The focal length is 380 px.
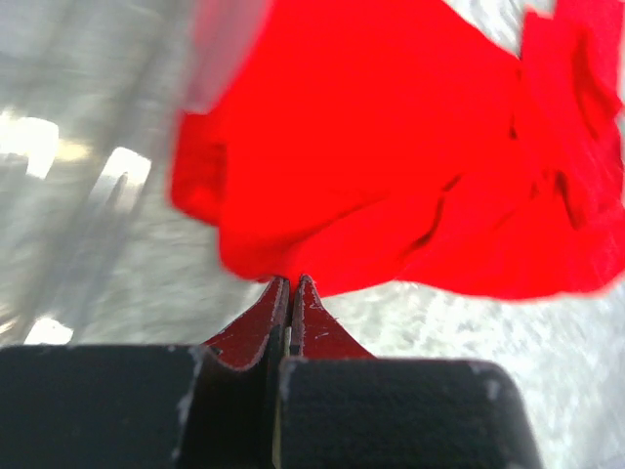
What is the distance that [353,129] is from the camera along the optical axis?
0.978ft

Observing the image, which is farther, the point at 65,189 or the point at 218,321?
the point at 218,321

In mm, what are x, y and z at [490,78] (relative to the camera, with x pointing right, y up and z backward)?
(174, 153, -366)

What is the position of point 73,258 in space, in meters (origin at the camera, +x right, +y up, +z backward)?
(-0.133, -0.012, -0.213)

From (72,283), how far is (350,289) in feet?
0.62

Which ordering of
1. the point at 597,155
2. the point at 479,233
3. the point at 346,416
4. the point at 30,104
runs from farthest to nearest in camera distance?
the point at 597,155, the point at 479,233, the point at 30,104, the point at 346,416

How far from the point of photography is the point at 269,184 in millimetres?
269

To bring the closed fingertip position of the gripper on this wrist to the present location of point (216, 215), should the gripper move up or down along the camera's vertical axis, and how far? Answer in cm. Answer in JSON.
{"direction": "up", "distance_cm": 3.2}

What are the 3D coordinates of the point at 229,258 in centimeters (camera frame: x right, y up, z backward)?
(-5.5, -1.4, -25.7)

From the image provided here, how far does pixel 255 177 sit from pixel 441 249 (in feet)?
0.60

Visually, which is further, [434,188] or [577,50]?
[577,50]

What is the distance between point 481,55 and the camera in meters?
0.36

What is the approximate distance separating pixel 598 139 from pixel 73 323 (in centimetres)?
56.5

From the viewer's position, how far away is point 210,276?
0.830 feet

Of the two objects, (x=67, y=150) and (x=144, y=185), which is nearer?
(x=67, y=150)

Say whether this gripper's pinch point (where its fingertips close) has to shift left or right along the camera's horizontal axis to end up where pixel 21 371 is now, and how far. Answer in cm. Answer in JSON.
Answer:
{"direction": "left", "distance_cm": 1.9}

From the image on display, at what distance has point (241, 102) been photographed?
25.4 cm

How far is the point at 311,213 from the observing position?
28.6cm

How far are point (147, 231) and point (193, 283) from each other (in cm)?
4.4

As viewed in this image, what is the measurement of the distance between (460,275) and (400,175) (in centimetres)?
11.5

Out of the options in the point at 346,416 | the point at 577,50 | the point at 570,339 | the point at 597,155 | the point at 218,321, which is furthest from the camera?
the point at 570,339

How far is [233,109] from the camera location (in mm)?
252

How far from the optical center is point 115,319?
0.23 meters

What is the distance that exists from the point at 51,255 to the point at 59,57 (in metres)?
0.11

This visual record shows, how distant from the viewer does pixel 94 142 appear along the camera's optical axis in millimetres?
213

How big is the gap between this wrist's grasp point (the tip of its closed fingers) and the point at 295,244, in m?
0.13

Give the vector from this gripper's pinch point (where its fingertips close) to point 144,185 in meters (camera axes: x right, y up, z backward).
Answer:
(-0.094, 0.049, -0.079)
